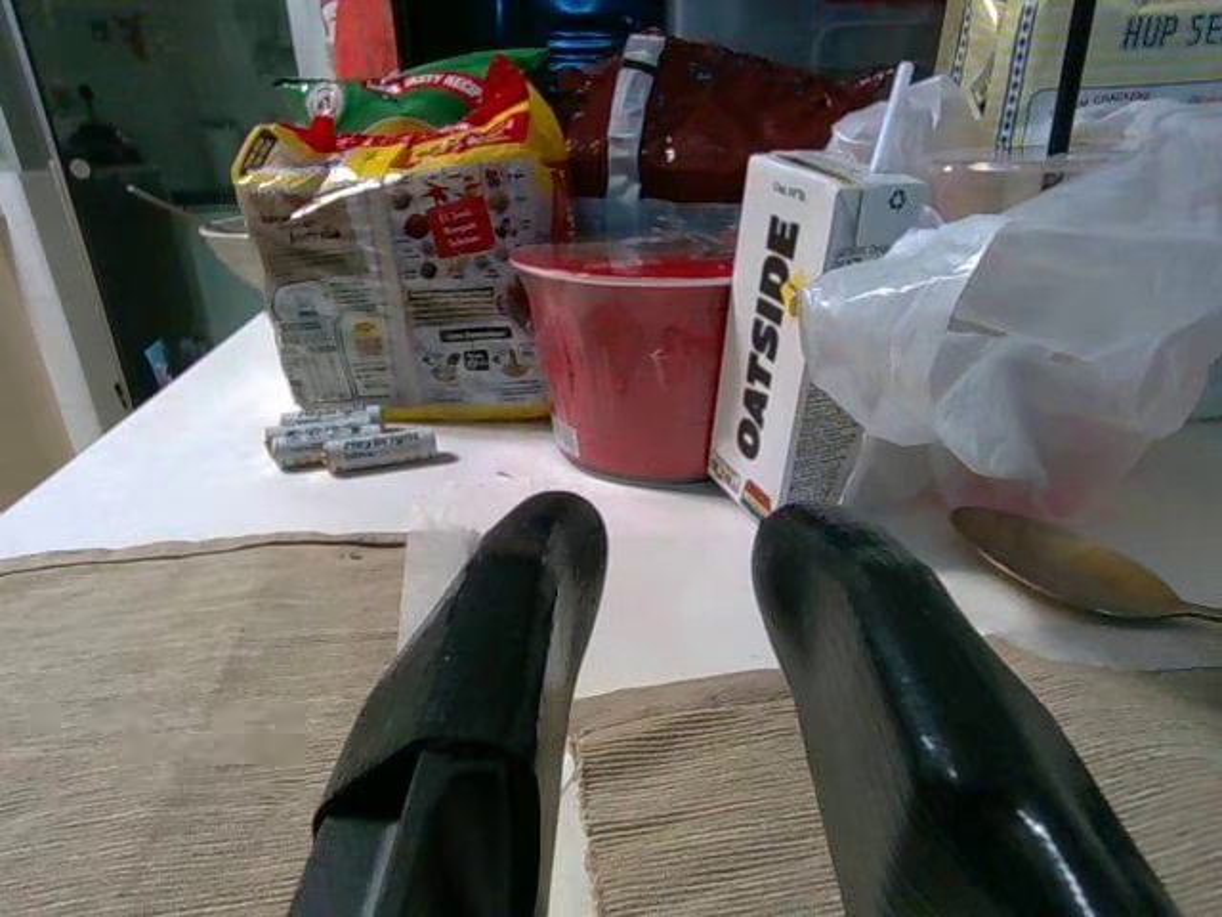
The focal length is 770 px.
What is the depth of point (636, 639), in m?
0.224
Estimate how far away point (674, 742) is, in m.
0.184
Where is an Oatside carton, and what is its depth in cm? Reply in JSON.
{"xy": [821, 214], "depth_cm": 22.1}
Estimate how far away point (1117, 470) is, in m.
0.261
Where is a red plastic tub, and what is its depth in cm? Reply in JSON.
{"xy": [631, 314], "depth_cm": 28.3}
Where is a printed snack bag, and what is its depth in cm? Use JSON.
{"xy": [384, 234], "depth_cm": 35.3}
